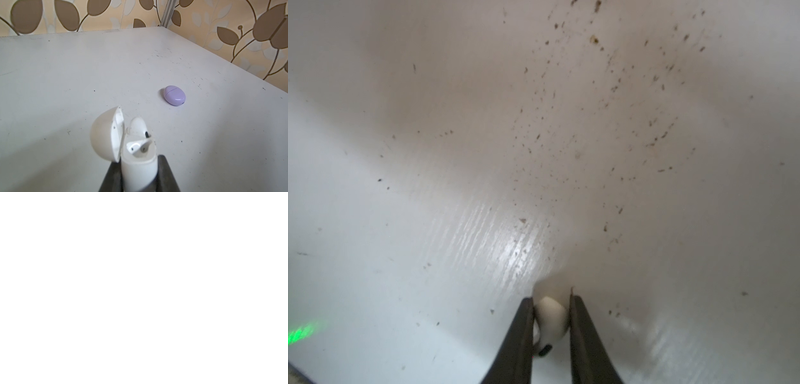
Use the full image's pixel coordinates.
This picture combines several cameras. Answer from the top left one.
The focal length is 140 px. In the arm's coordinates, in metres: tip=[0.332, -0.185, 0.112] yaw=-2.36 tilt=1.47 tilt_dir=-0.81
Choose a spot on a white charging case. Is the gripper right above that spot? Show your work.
White charging case: at (139, 178)
Spot straight below the gripper: (138, 164)
Gap right in the picture ≈ -0.003 m
Gap up in the picture ≈ -0.016 m
Picture right, in the arm's axes = (cos(yaw), sin(yaw)) = (cos(-2.36), sin(-2.36)) = (-0.710, -0.704)
Picture up, in the arm's axes = (-sin(yaw), cos(yaw)) = (0.704, -0.710)
Move = gap right × picture right + gap up × picture up = -0.003 × (-0.710, -0.704) + (-0.016) × (0.704, -0.710) = (-0.009, 0.013) m
Goal = tip + move = (0.332, -0.185) + (-0.009, 0.013) = (0.323, -0.172) m
Distance to move = √((-0.009)² + 0.013²) = 0.016 m
Lined up (within 0.02 m)? 0.016 < 0.02, so yes
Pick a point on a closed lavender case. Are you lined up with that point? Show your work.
Closed lavender case: at (174, 96)
Spot straight below the gripper: (138, 164)
Gap right in the picture ≈ 0.097 m
Gap up in the picture ≈ 0.188 m
Picture right, in the arm's axes = (cos(yaw), sin(yaw)) = (cos(-2.36), sin(-2.36)) = (-0.710, -0.704)
Picture up, in the arm's axes = (-sin(yaw), cos(yaw)) = (0.704, -0.710)
Move = gap right × picture right + gap up × picture up = 0.097 × (-0.710, -0.704) + 0.188 × (0.704, -0.710) = (0.063, -0.202) m
Goal = tip + move = (0.332, -0.185) + (0.063, -0.202) = (0.395, -0.387) m
Distance to move = √(0.063² + (-0.202)²) = 0.212 m
Lined up (within 0.02 m)? 0.212 ≥ 0.02, so no
